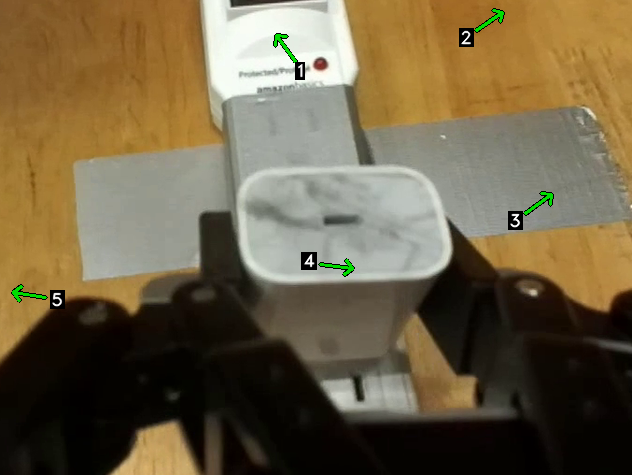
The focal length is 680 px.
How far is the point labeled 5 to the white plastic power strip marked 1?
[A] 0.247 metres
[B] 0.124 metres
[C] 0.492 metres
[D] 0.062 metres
B
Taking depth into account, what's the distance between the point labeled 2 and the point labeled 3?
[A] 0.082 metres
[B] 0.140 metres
A
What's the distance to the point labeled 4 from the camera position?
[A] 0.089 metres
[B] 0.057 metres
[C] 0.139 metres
C
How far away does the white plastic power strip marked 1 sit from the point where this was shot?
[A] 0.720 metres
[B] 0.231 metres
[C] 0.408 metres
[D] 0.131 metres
B
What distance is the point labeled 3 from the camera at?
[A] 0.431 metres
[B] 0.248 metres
B
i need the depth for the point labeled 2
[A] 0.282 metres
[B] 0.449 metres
A
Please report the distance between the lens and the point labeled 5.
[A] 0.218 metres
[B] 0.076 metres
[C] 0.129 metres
A
